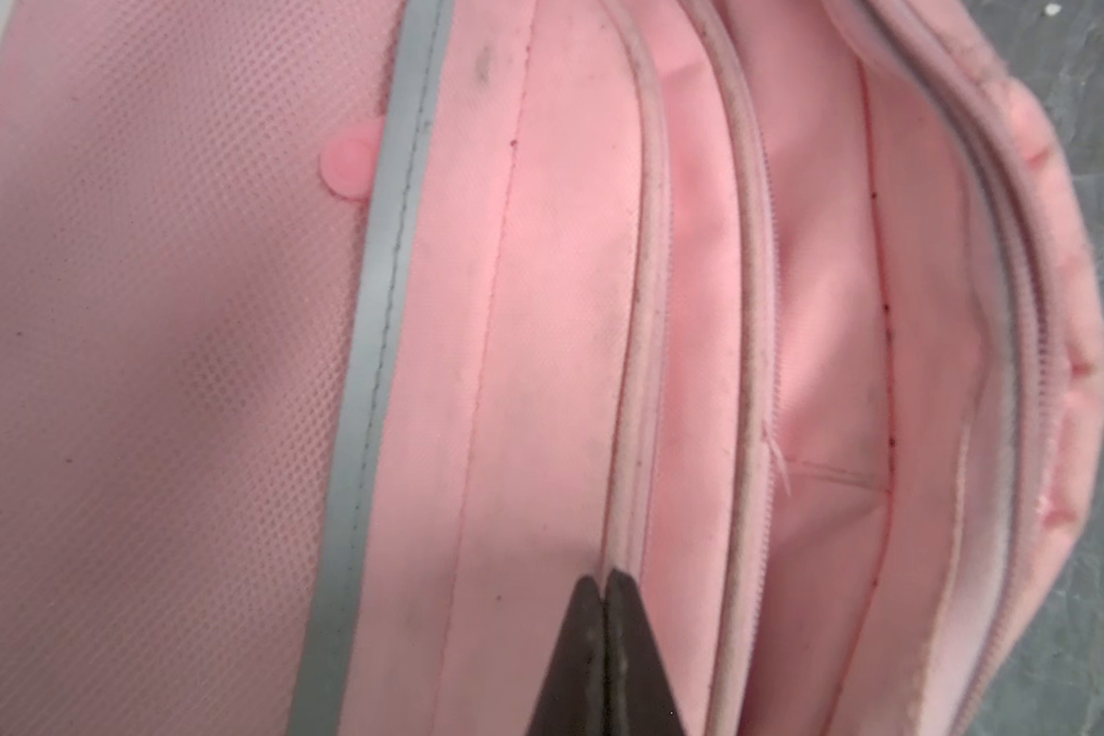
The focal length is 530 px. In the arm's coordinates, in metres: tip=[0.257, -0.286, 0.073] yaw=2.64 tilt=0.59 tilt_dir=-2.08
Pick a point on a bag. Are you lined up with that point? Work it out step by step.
Bag: at (477, 222)
Where the gripper would land: (603, 585)
Offset right in the picture ≈ -0.025 m
Offset up in the picture ≈ 0.066 m
Picture right, in the arm's axes = (cos(yaw), sin(yaw)) = (cos(2.64), sin(2.64)) = (-0.877, 0.481)
Picture up, in the arm's axes = (-sin(yaw), cos(yaw)) = (-0.481, -0.877)
Move = offset right × picture right + offset up × picture up = -0.025 × (-0.877, 0.481) + 0.066 × (-0.481, -0.877) = (-0.010, -0.070) m
Goal = tip + move = (0.257, -0.286) + (-0.010, -0.070) = (0.247, -0.356) m
Length of the move = √((-0.010)² + (-0.070)²) = 0.071 m
Lined up (within 0.02 m)? 0.071 ≥ 0.02, so no
